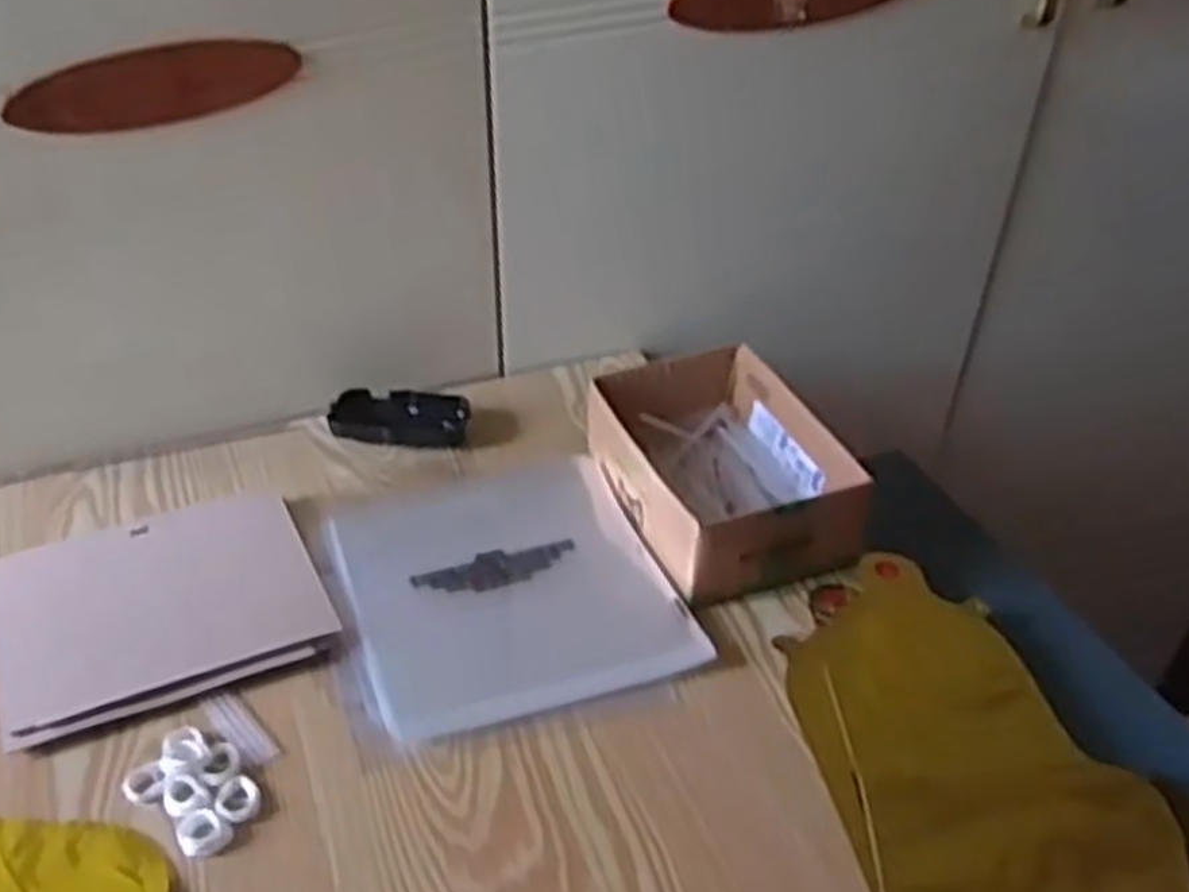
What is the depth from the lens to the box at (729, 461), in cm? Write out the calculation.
Edges: (617, 502), (838, 439)
Real size parallel to the image plane ≈ 15.8 cm
Size in pixels = √((838 - 617)² + (502 - 439)²) = 230 px
Focal length ≈ 1090 px
Distance from the camera = focal length · real size / size in pixels = 1090 · 15.8 / 230 = 74.9 cm
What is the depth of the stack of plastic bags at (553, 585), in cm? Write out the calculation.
Edges: (367, 685), (683, 599)
Real size parallel to the image plane ≈ 21.9 cm
Size in pixels = √((683 - 367)² + (685 - 599)²) = 327 px
Distance from the camera = focal length · real size / size in pixels = 1090 · 21.9 / 327 = 73.0 cm
